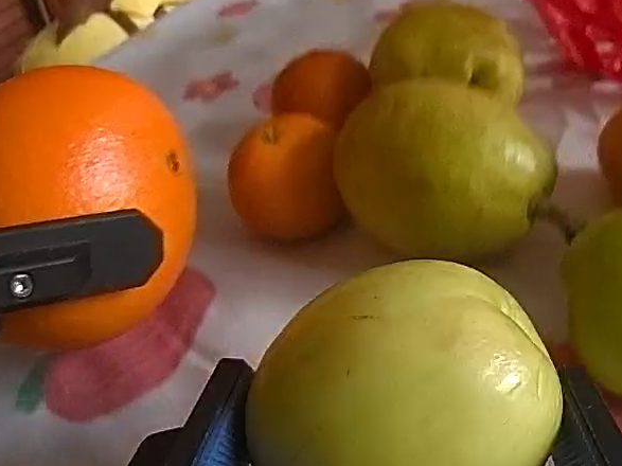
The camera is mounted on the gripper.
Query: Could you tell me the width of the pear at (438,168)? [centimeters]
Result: 6.4
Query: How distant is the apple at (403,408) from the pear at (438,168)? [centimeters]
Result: 10.2
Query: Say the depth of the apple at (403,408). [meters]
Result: 0.086
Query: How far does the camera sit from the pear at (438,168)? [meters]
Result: 0.181
